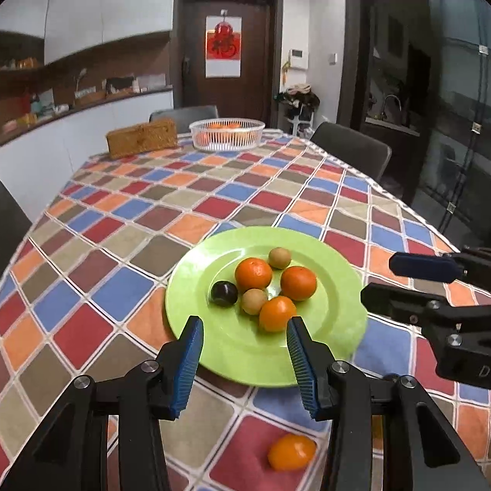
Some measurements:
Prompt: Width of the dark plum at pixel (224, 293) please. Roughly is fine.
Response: 3 cm

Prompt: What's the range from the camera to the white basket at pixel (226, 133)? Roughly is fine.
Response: 68 cm

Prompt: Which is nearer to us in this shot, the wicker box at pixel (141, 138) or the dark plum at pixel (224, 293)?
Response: The dark plum

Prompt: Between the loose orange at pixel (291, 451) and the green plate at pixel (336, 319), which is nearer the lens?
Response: The loose orange

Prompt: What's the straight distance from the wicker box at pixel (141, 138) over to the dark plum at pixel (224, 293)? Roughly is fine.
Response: 71 cm

